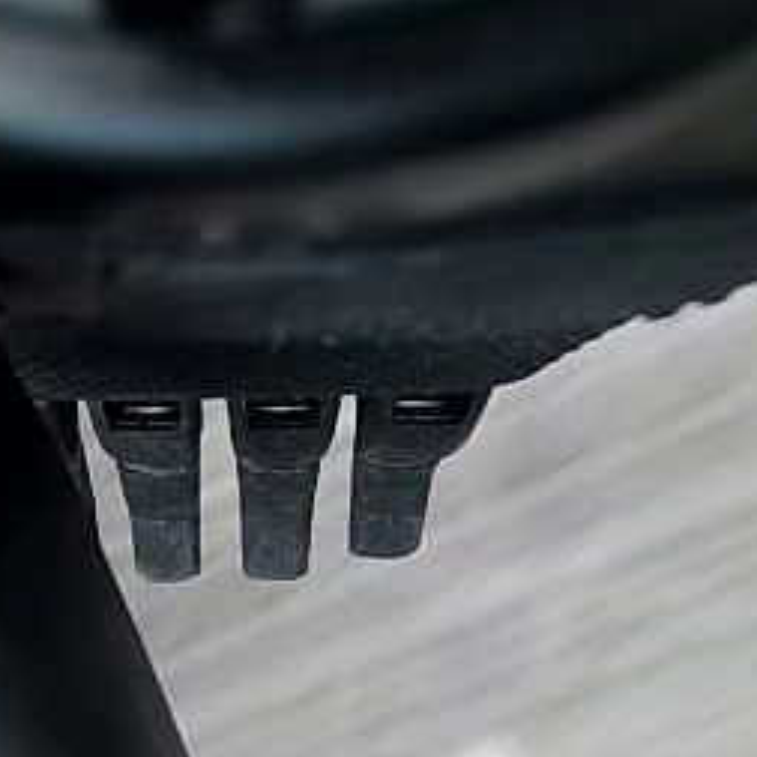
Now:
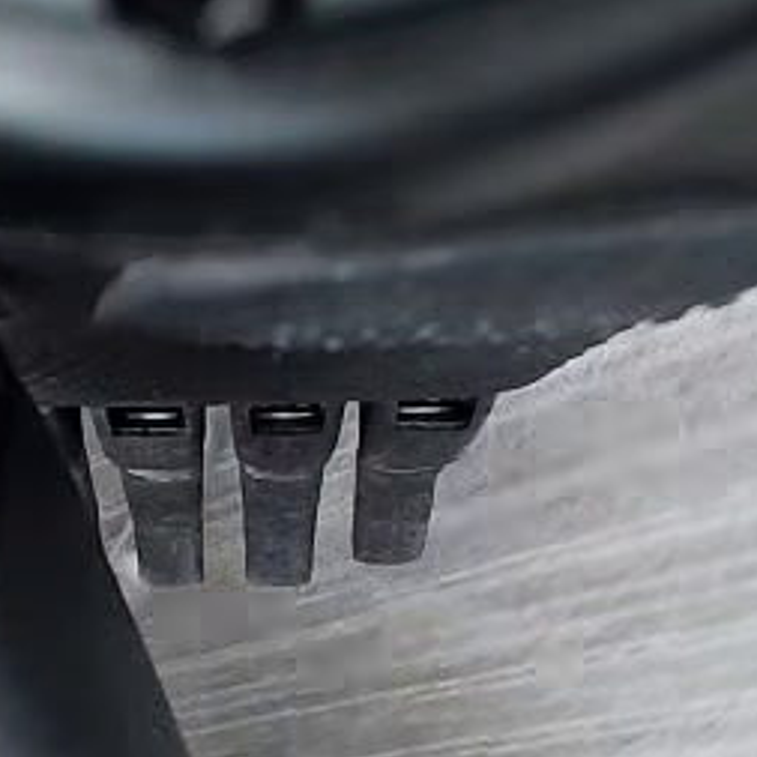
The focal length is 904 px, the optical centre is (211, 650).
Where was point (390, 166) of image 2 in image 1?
on the gripper
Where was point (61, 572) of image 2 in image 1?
on the gripper
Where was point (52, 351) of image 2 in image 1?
on the gripper
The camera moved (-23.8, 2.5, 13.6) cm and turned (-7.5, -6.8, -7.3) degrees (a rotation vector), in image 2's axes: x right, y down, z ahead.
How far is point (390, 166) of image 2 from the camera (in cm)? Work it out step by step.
Same point in image 1: it moves with the camera, so can't triangulate
Depth ~ 4.7 cm
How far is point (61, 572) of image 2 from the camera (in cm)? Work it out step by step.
Same point in image 1: it moves with the camera, so can't triangulate
Depth ~ 6.2 cm
